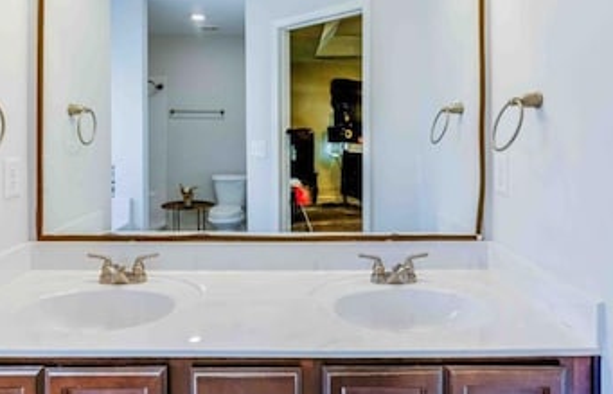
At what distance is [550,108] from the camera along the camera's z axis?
141 centimetres

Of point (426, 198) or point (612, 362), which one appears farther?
point (426, 198)

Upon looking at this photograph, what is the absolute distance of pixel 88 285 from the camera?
67.3 inches

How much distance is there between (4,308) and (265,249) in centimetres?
80

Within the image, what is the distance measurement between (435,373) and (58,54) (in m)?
1.56

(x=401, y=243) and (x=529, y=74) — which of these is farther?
(x=401, y=243)

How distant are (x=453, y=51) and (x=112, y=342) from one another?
4.59 feet

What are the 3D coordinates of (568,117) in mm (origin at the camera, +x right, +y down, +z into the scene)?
(665, -205, 1317)

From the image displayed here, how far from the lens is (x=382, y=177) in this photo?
1855 mm

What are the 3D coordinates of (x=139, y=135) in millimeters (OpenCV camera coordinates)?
(-604, -225, 1856)

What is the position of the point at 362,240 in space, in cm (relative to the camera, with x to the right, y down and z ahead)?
(19, 14, 185)

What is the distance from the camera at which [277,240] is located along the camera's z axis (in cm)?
185

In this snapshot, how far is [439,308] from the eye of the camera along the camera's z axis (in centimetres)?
167

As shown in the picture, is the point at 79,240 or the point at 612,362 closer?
the point at 612,362

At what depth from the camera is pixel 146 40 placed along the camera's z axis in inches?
71.6

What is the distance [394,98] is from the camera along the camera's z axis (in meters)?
1.82

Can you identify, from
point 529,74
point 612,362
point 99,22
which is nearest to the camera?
point 612,362

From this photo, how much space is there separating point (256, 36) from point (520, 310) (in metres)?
1.22

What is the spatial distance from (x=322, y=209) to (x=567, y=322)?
831 millimetres

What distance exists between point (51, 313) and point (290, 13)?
4.09 feet

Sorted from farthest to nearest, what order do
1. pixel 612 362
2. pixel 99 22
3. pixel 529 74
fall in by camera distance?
pixel 99 22
pixel 529 74
pixel 612 362

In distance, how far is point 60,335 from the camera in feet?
4.35

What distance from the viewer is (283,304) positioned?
1545 millimetres
